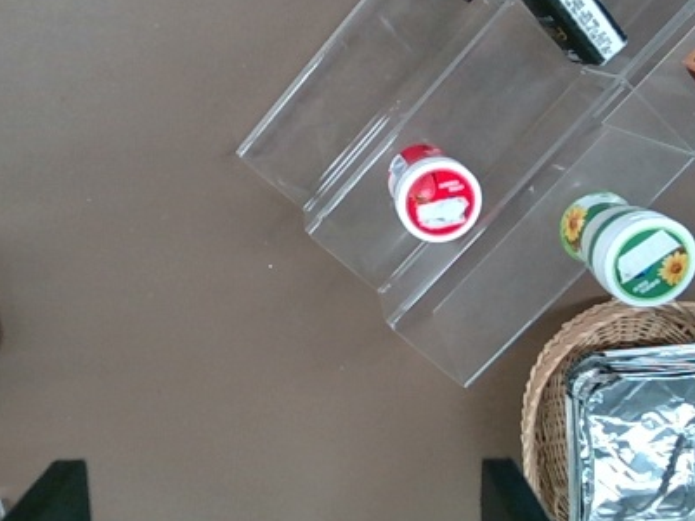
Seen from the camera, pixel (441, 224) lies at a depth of forty-one centimetres.
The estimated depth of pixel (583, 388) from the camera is fifty-nine centimetres.
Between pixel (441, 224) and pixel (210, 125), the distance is twenty-five centimetres.
